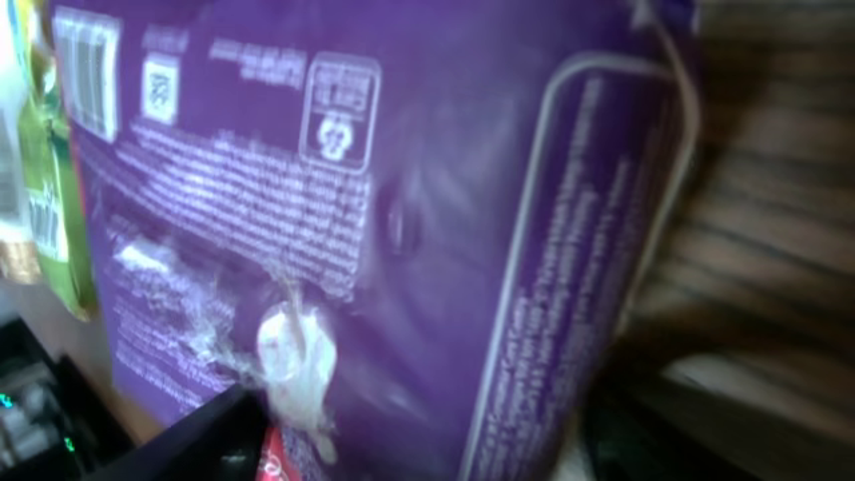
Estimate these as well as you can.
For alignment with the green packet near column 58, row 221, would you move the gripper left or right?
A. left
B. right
A
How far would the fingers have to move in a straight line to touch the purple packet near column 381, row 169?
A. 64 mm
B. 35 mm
A
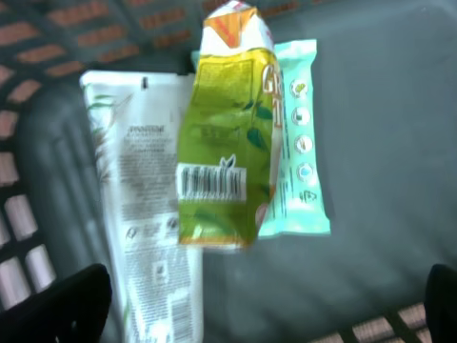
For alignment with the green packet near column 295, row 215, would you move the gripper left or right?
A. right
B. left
A
